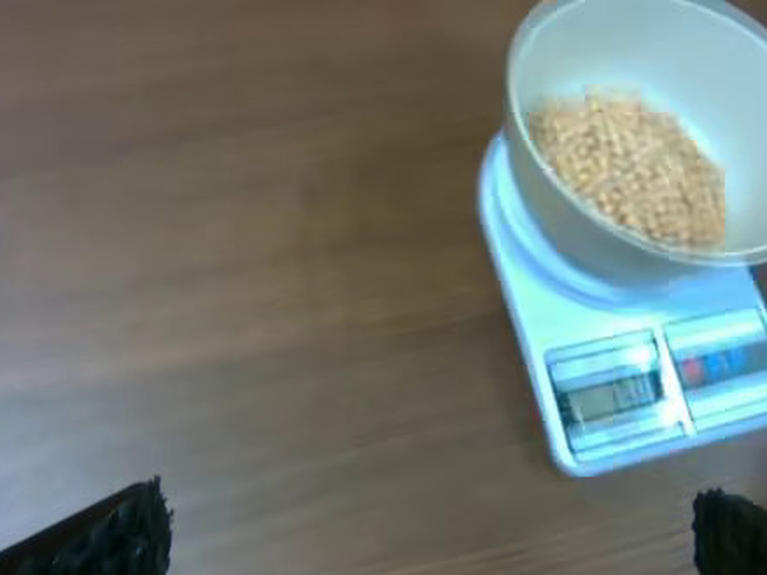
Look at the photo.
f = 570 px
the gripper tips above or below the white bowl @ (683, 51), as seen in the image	below
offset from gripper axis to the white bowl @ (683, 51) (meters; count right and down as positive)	[0.14, -0.07]
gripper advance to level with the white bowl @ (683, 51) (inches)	11
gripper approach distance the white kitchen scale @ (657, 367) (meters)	0.20
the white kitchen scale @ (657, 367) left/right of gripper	right
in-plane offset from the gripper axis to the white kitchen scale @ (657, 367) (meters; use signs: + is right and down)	[0.12, 0.09]
